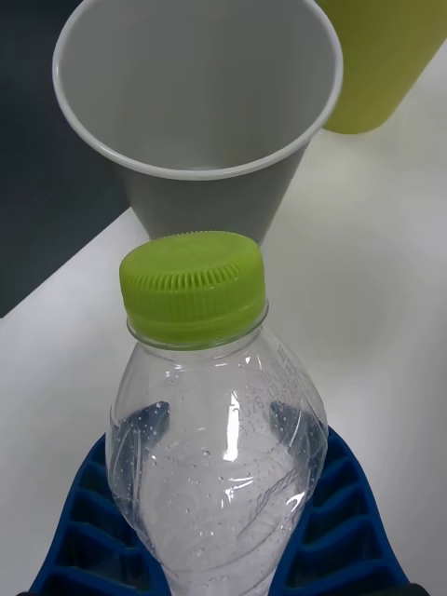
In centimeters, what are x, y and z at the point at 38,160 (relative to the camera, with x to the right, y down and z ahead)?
(-26.0, -19.7, 51.6)

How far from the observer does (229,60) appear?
361mm

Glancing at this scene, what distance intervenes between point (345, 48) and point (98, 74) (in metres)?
0.269

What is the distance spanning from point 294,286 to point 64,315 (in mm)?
281

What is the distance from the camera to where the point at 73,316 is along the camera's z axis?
1.435 feet

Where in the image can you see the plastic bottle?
[219, 410]

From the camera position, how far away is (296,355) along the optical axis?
0.429m

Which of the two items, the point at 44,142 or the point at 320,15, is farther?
the point at 44,142

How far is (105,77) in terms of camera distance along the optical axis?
32.3cm

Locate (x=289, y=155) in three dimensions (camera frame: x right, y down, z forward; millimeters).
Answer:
(44, -94, 238)

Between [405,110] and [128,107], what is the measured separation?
41.3cm

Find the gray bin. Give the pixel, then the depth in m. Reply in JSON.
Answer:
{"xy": [199, 113], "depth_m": 0.425}

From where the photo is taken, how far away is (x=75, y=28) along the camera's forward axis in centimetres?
27.3

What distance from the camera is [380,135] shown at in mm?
523

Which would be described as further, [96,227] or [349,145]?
[349,145]

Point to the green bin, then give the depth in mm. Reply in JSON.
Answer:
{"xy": [382, 60], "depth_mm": 402}

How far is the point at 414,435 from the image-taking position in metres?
0.405

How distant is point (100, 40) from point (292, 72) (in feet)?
0.544

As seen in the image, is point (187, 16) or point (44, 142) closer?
point (187, 16)

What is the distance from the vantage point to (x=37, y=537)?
1.216 ft
